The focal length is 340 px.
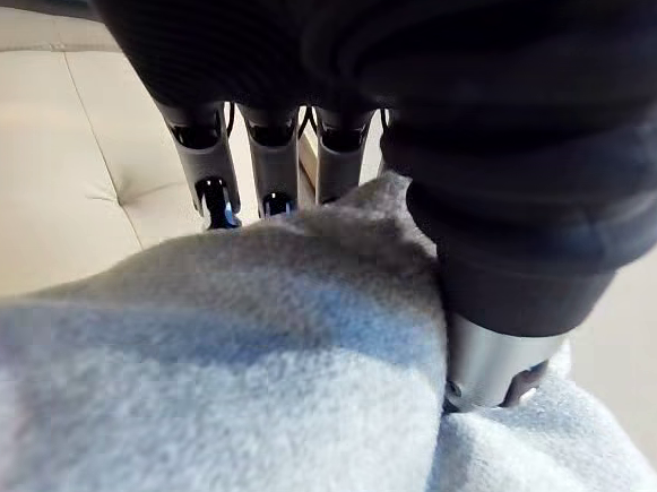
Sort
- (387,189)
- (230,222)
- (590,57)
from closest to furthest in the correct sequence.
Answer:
(590,57) < (387,189) < (230,222)

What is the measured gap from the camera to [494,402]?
79 mm

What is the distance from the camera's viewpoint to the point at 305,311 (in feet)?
0.229

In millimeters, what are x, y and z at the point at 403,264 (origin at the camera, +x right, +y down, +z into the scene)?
(17, 4, 76)

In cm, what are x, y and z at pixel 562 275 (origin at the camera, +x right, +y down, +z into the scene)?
(4.1, 0.5, 5.8)

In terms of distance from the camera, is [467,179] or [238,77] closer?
[467,179]

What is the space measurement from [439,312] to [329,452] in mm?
36

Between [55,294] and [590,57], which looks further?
[55,294]

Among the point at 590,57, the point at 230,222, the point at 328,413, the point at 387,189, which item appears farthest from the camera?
the point at 230,222

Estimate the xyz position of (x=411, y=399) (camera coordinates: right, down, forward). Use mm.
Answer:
(17, 31, 67)

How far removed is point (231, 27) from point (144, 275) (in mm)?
52

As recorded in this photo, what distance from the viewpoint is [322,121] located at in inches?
5.51

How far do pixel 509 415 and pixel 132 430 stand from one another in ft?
0.304

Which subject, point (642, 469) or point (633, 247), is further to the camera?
point (642, 469)

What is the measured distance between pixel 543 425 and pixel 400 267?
0.222ft

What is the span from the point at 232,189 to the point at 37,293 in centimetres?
8.3

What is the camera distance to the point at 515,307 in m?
0.066

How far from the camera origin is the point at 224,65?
7.6cm

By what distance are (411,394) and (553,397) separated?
62mm

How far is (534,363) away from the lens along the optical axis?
0.072m

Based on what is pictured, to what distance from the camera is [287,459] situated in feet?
0.184

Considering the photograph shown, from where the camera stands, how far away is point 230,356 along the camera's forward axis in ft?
0.209

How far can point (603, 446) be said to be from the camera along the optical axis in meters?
0.086
